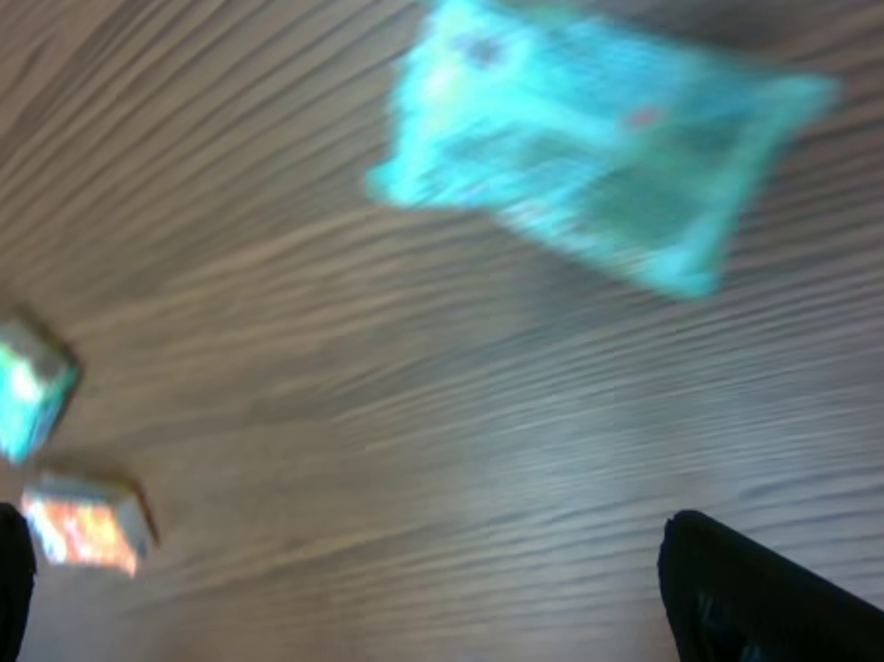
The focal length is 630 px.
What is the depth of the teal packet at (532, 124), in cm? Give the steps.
Physical size ~ 12.3 cm
Edge pixels: (398, 87), (757, 188)
Apparent size = sqrt((757 - 398)**2 + (188 - 87)**2) = 373 px
Depth = focal length * physical size / apparent size = 630 * 12.3 / 373 = 20.8 cm
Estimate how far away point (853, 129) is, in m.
0.192
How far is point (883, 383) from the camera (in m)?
0.219
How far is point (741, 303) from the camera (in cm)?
22.4
